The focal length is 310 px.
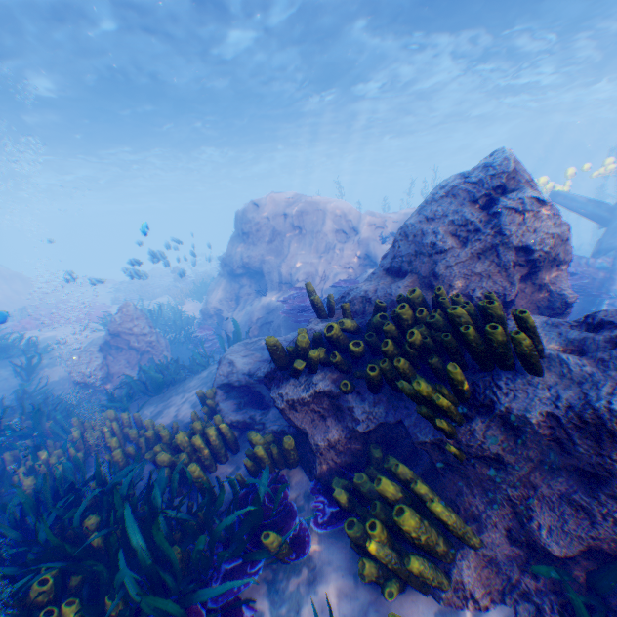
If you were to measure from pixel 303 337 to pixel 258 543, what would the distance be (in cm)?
236

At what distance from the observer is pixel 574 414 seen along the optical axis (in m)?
2.45

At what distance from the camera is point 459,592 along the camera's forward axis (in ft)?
8.86

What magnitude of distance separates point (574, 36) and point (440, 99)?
27.9ft

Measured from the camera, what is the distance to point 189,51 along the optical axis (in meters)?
14.9

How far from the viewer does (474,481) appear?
299 cm

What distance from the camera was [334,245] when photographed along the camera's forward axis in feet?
39.8

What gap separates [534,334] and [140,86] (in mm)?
22752

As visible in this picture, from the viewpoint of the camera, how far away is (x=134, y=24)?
12.7 metres

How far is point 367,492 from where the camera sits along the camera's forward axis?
331cm

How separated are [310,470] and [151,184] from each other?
51841 mm

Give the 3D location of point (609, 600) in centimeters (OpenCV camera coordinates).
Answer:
(235, 228, 243)

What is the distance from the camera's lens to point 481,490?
2.95 m

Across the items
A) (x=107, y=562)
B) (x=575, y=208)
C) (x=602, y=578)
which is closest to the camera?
(x=602, y=578)

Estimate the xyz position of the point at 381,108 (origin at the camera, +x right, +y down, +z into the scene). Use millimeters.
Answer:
(5864, -16073, 25048)

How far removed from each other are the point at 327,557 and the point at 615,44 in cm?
2989

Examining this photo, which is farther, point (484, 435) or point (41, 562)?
point (41, 562)

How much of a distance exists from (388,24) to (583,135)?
116ft

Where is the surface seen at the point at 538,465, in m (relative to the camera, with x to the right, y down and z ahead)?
(2.00, 1.36, 2.70)

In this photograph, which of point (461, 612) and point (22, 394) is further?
point (22, 394)

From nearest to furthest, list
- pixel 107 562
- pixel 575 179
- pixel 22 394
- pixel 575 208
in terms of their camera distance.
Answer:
pixel 107 562, pixel 22 394, pixel 575 208, pixel 575 179

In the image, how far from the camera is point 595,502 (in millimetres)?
2441
